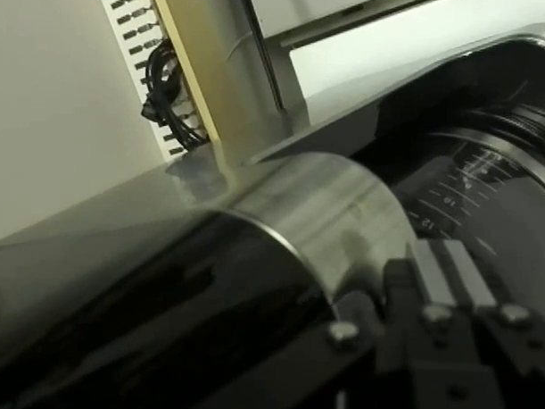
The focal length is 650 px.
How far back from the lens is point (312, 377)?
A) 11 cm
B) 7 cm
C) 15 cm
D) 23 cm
A) 11 cm
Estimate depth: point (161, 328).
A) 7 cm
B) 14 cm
B) 14 cm
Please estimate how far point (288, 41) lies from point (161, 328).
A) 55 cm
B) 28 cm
A) 55 cm
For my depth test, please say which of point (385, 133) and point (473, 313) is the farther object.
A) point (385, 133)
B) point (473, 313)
A) point (385, 133)
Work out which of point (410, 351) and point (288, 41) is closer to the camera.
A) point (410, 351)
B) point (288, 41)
A) point (410, 351)
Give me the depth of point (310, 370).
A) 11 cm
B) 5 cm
A) 11 cm
